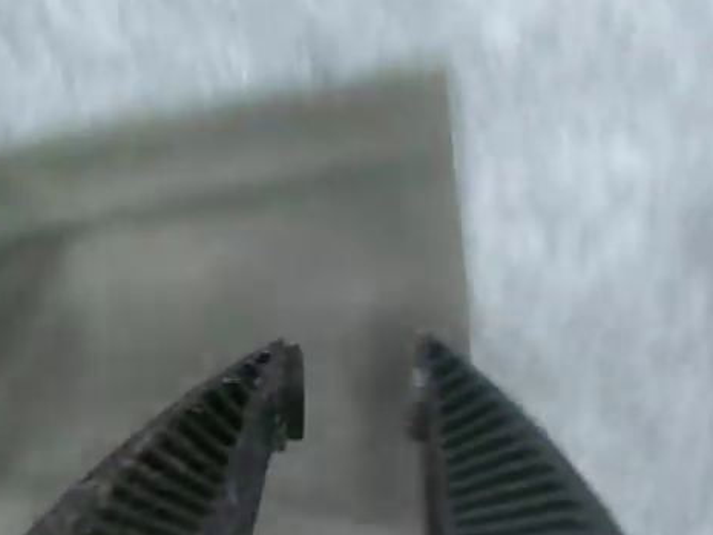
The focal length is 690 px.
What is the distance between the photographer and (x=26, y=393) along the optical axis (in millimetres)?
162

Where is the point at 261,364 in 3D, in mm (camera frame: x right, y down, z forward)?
(-17, 18, 126)

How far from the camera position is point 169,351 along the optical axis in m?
0.157

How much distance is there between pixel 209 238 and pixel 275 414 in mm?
48

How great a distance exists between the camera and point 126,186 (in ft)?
0.482

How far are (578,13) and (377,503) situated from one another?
11.6 cm

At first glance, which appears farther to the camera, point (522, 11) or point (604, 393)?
point (604, 393)

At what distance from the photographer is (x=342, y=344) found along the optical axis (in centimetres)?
15.8

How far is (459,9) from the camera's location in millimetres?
140

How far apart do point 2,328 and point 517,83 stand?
4.96 inches

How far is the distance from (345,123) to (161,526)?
9.0cm

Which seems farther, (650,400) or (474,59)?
(650,400)

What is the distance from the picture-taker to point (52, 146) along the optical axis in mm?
146

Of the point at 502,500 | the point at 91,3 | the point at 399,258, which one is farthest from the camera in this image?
the point at 399,258

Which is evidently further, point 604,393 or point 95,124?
point 604,393

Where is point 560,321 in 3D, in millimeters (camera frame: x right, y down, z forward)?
(48, 13, 164)

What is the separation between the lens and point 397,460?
0.533 ft

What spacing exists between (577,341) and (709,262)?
0.034 meters

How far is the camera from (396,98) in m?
0.146

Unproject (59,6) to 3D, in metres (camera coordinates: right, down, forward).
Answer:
(-0.059, -0.051, 0.137)

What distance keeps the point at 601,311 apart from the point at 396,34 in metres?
0.079

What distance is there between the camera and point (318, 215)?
5.99 inches

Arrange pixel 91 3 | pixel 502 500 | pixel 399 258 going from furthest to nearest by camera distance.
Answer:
pixel 399 258
pixel 91 3
pixel 502 500
